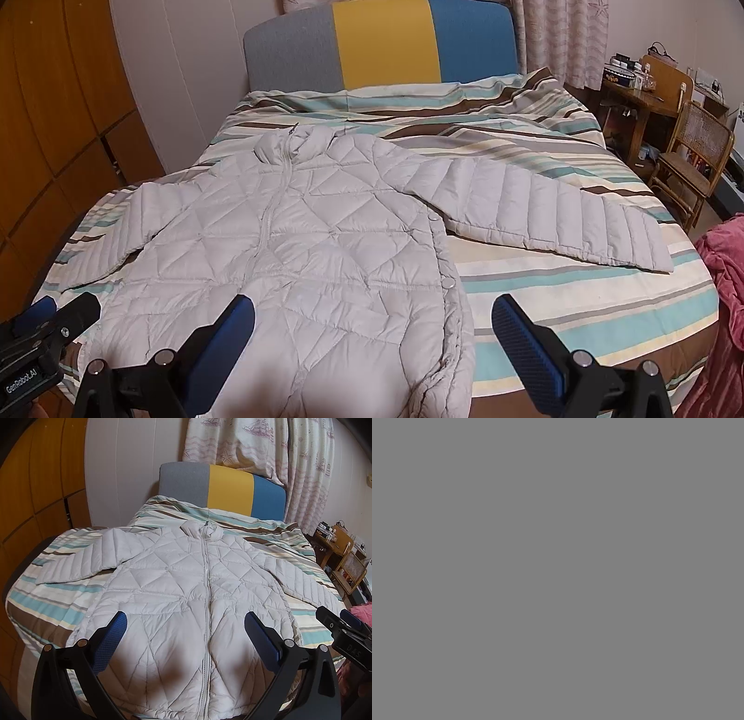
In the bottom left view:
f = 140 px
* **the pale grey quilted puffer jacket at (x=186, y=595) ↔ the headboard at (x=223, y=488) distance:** 98.0 cm
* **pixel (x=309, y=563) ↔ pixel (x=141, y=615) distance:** 81.2 cm
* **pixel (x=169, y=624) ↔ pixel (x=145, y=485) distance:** 138.3 cm
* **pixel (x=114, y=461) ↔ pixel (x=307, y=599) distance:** 178.3 cm
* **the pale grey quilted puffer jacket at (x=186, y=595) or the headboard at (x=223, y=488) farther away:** The headboard
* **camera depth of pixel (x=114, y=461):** 97.7 cm
